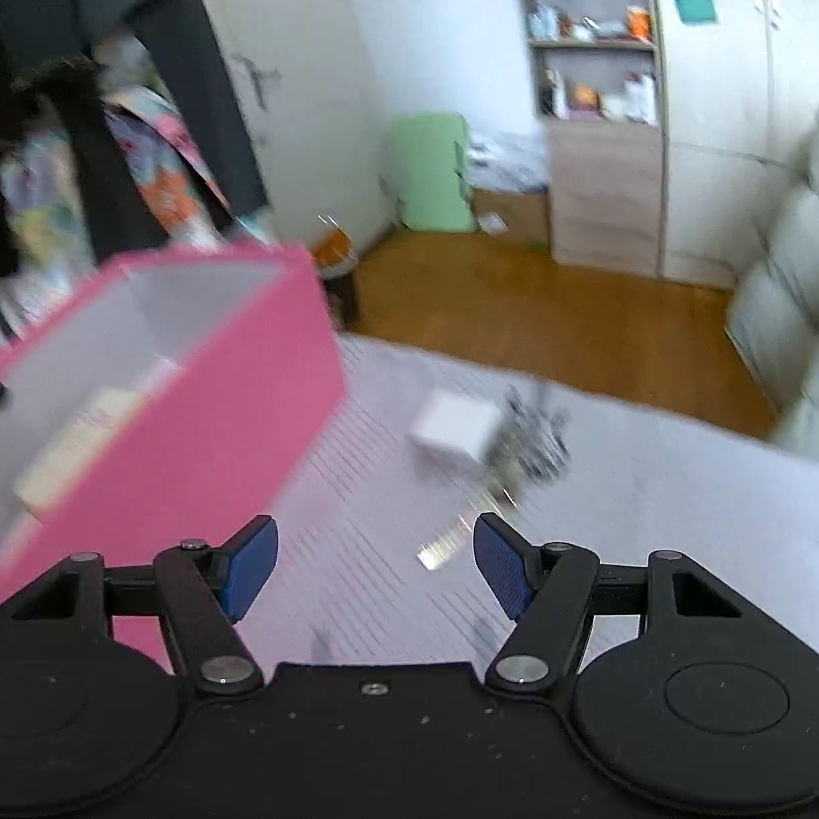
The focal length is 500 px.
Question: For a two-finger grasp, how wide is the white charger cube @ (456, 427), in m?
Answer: 0.045 m

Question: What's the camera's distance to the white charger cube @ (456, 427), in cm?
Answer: 27.1 cm

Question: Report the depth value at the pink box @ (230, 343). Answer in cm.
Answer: 23.0 cm

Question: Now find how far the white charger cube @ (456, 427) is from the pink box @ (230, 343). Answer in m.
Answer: 0.127 m

